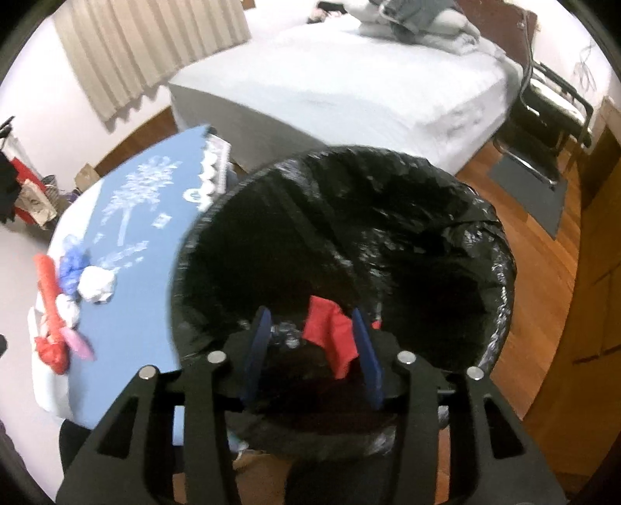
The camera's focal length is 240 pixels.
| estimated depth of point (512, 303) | 146mm. |
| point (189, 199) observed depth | 315mm. |
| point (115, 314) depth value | 234mm. |
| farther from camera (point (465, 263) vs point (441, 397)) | Point (465, 263). |
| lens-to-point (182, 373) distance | 67mm. |
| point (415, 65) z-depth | 589mm. |
